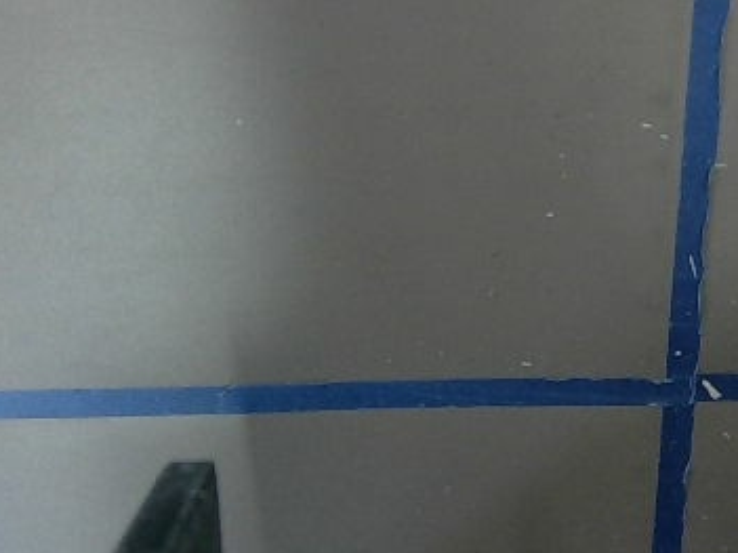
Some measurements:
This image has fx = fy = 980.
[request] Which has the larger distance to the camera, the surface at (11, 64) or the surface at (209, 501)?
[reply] The surface at (11, 64).
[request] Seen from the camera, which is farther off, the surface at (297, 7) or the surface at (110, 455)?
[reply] The surface at (110, 455).
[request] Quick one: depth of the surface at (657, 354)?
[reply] 29 centimetres.
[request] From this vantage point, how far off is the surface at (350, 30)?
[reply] 26 centimetres.
